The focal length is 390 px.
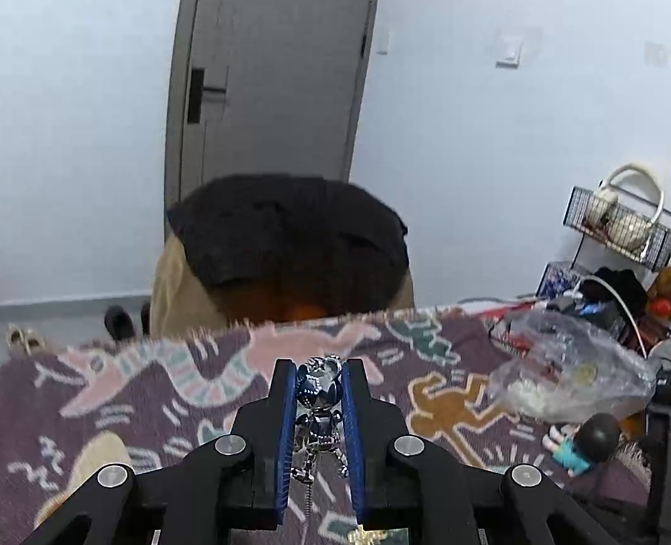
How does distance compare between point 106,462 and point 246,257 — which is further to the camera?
point 246,257

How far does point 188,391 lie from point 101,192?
1.32 metres

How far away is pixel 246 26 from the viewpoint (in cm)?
132.3

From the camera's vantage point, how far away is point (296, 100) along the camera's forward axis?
62.60 inches

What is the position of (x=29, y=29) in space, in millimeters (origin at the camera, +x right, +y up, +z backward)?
(-1153, 935, -898)

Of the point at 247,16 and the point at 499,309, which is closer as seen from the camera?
the point at 499,309

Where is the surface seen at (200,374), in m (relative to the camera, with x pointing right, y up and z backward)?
(-0.171, -0.131, -0.462)

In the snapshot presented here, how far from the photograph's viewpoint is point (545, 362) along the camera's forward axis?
0.51 meters

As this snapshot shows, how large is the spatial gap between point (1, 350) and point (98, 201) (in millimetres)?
814

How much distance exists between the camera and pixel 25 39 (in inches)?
35.79

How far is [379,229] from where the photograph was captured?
78.1 centimetres

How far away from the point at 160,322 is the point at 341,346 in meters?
0.35

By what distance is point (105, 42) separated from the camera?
1.10 m

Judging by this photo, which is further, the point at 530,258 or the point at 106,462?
the point at 530,258

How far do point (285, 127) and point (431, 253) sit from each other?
847 millimetres

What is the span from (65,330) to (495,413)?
1.75 meters

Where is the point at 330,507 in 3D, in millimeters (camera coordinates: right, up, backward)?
(-2, -232, -332)

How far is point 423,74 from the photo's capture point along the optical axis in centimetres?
132.7

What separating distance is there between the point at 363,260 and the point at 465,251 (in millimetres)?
638

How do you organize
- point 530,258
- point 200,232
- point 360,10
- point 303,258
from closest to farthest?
1. point 200,232
2. point 303,258
3. point 530,258
4. point 360,10

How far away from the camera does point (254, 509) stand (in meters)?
0.06

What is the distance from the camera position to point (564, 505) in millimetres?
54

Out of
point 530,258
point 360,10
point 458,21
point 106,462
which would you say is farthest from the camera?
point 360,10
